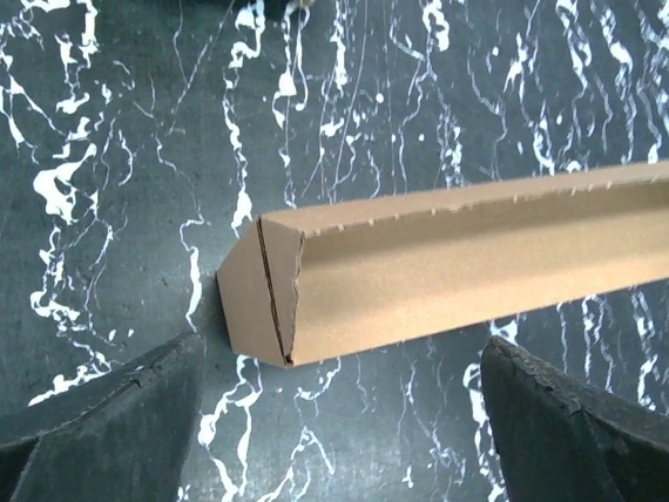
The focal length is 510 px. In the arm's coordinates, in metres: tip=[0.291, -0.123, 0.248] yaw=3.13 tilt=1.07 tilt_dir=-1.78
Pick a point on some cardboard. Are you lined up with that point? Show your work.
Cardboard: pixel (352, 276)
Spot straight below the gripper: (293, 351)
Gap right in the picture ≈ 0.026 m
Gap up in the picture ≈ 0.032 m
Picture right, in the arm's axes = (cos(yaw), sin(yaw)) = (cos(3.13), sin(3.13)) = (-1.000, 0.012)
Picture up, in the arm's axes = (-sin(yaw), cos(yaw)) = (-0.012, -1.000)
Move = gap right × picture right + gap up × picture up = 0.026 × (-1.000, 0.012) + 0.032 × (-0.012, -1.000) = (-0.026, -0.032) m
Target = tip + move = (0.291, -0.123) + (-0.026, -0.032) = (0.265, -0.155) m
Length of the move = √((-0.026)² + (-0.032)²) = 0.041 m
Lined up (within 0.02 m)? 0.041 ≥ 0.02, so no
